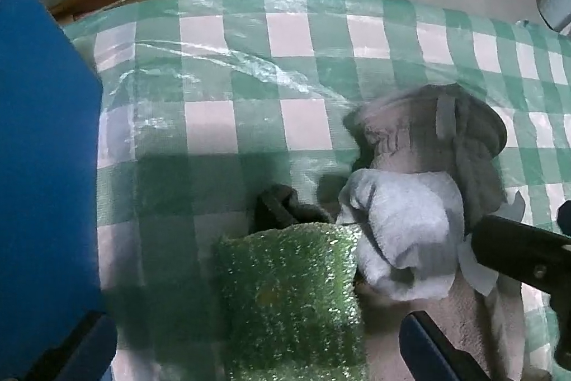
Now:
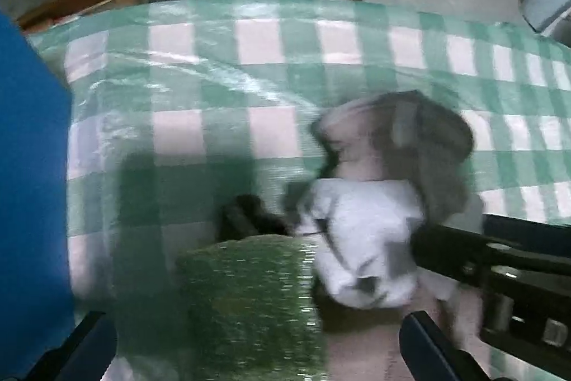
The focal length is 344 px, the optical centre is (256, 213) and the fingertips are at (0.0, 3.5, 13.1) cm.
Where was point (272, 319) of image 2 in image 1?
[313, 309]
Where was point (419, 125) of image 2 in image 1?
[457, 118]
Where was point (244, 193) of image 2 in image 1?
[278, 184]
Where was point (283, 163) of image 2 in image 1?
[316, 155]
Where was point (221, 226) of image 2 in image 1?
[255, 216]
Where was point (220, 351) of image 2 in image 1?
[256, 342]
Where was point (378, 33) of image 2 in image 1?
[406, 29]
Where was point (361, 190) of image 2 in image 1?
[400, 181]
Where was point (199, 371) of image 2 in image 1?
[232, 363]
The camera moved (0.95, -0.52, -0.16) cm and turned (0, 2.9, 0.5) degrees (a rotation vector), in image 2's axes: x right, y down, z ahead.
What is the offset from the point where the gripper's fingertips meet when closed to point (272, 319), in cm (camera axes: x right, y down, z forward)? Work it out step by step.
Same point in image 1: (313, 309)
Lens distortion: too large to triangulate
Estimated depth: about 13.7 cm
Right of the camera: about 0.7 cm
Down from the camera: about 4.4 cm
From the fingertips = (right, down, depth) - fingertips = (0.7, 4.4, 13.7) - (0.0, 3.5, 13.1) = (0.7, 0.9, 0.6) cm
If I closed now, would that point be between the fingertips? maybe
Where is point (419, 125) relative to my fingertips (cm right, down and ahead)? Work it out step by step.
Same point in image 1: (457, 118)
Lens distortion: too large to triangulate
Estimated depth: about 15.6 cm
Right of the camera: about 8.3 cm
Down from the camera: about -4.5 cm
From the fingertips = (right, down, depth) - fingertips = (8.3, -4.5, 15.6) - (0.0, 3.5, 13.1) = (8.3, -8.0, 2.5) cm
If I closed now, would that point be between the fingertips? no
